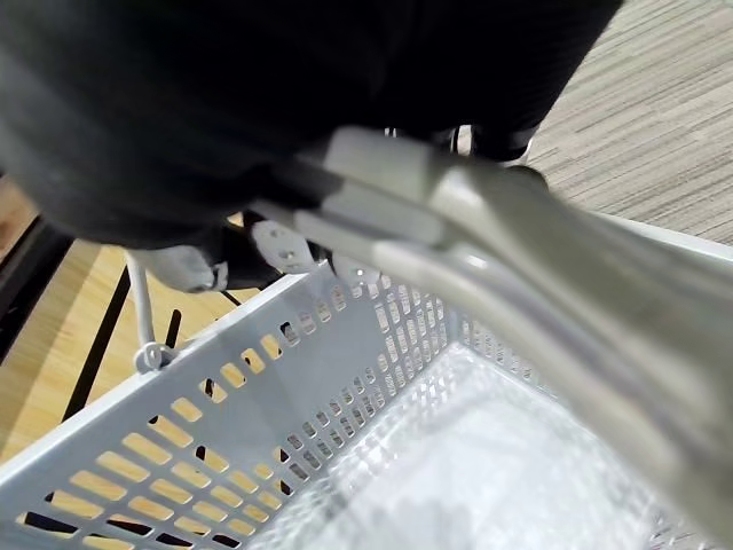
1. ok so pixel <403, 183> and pixel <497, 503>, which one is further away from the camera in this shot
pixel <497, 503>
2. Is pixel <521, 408> more in the foreground than pixel <92, 430>? Yes or no?
no
3. what depth is pixel <677, 203> at
(in inches)
28.3
4. Pixel <677, 203> is how far from pixel <497, 503> in inches?
31.6
5. How far back from the lens is pixel <315, 416> in inches?
10.4
6. What's the distance to pixel <510, 363> from the camera position in inches?
12.3
7. Distance, pixel <521, 408> to pixel <510, 363> in inches?
1.5
